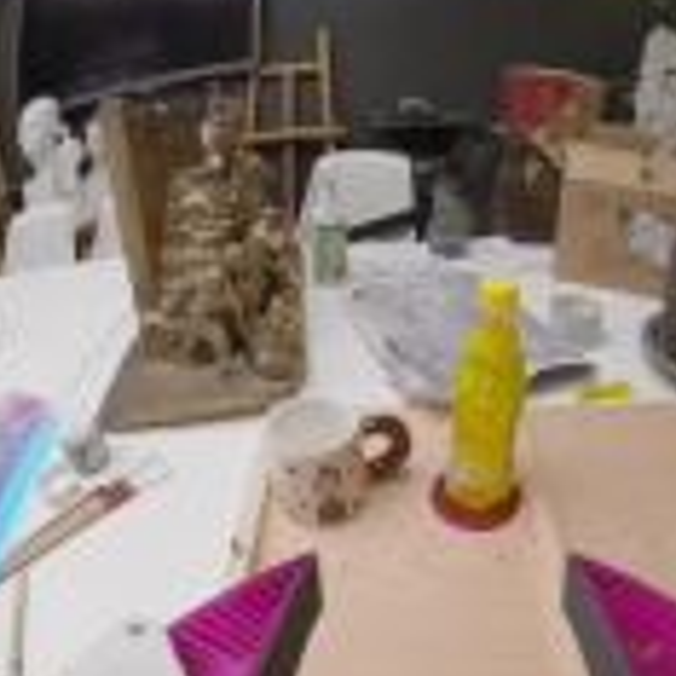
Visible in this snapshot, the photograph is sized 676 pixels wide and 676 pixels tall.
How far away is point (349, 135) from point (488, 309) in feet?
7.371

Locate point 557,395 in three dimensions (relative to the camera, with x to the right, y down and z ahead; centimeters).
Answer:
(28.3, 7.4, 61.0)

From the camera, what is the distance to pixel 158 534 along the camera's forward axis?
0.462 m

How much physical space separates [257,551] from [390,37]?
94.19 inches

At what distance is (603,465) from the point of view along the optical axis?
488mm

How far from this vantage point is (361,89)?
7.456 ft

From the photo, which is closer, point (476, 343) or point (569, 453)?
point (476, 343)

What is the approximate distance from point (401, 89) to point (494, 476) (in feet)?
7.489

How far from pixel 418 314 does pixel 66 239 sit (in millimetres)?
1554

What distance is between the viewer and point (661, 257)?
0.806 meters

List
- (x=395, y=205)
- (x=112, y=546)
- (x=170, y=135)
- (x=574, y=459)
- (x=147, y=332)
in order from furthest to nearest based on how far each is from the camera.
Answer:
(x=395, y=205) > (x=170, y=135) > (x=147, y=332) > (x=574, y=459) > (x=112, y=546)

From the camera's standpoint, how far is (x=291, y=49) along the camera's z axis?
217.8 cm

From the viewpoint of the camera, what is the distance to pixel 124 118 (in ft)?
1.850

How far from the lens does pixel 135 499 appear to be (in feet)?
1.661

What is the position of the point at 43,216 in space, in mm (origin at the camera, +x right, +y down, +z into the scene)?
(-1181, -480, 1673)

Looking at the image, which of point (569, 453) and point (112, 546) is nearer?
point (112, 546)

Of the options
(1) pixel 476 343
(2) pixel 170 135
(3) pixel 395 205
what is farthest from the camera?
(3) pixel 395 205

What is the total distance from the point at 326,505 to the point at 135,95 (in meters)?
2.542

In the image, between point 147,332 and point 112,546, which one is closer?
point 112,546

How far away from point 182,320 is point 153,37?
84.90 inches

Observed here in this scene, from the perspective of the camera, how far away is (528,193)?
6.574 feet

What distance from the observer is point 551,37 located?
207.1 cm

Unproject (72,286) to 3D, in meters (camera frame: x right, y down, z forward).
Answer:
(-0.659, -0.134, 1.103)
